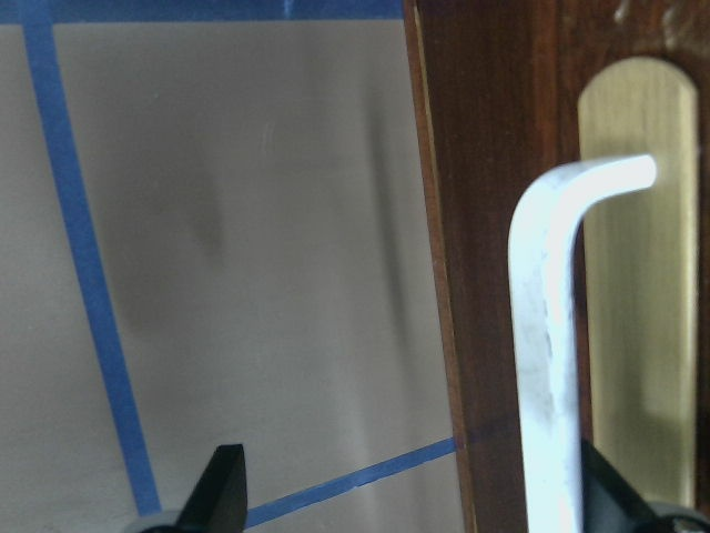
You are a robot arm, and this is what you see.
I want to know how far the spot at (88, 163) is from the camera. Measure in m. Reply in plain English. Its depth is about 0.210 metres.
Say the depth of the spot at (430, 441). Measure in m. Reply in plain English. Maybe 0.298 metres.
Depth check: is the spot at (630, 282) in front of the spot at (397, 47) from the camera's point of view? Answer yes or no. Yes
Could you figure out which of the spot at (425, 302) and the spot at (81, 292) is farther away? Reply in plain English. The spot at (425, 302).
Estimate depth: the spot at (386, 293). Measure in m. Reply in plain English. 0.272 metres, roughly.
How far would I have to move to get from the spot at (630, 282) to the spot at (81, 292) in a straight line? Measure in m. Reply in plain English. That's roughly 0.205 metres.
